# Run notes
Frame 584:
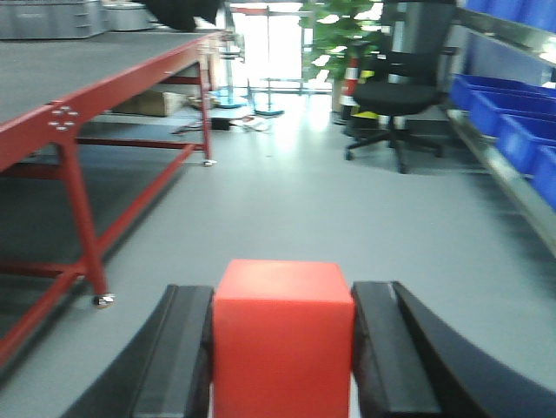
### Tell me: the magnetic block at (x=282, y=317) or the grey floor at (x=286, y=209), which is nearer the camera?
magnetic block

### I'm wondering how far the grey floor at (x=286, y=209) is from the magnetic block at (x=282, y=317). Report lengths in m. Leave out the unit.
2.23

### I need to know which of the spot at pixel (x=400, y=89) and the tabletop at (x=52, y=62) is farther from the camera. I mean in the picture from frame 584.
spot at pixel (x=400, y=89)

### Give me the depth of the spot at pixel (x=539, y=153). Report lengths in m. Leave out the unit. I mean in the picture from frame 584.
1.65

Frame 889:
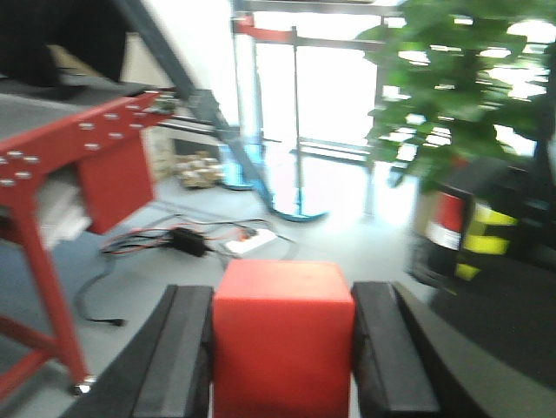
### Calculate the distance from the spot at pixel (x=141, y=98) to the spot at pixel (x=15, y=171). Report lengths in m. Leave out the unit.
0.42

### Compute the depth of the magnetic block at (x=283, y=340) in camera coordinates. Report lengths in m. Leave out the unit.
0.09

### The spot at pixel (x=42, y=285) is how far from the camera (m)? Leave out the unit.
1.10

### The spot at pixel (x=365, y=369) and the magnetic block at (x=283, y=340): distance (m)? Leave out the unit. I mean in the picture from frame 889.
0.02

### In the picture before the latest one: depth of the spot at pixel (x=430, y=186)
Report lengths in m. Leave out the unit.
2.50

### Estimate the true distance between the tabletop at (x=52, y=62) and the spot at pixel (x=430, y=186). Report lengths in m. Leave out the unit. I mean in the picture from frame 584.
1.99

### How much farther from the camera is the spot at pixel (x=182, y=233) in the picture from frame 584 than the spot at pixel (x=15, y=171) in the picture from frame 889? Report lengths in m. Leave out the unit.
1.21

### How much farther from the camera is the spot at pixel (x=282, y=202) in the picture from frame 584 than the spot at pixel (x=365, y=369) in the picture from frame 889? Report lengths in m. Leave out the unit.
2.30

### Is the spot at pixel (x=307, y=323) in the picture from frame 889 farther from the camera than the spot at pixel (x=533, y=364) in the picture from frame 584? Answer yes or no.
No

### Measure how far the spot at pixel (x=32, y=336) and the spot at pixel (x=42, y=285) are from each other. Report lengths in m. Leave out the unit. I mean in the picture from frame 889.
0.31

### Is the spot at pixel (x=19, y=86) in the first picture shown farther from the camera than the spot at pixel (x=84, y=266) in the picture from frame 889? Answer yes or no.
No

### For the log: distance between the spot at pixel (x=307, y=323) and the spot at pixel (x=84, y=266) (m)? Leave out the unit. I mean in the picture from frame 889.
1.97

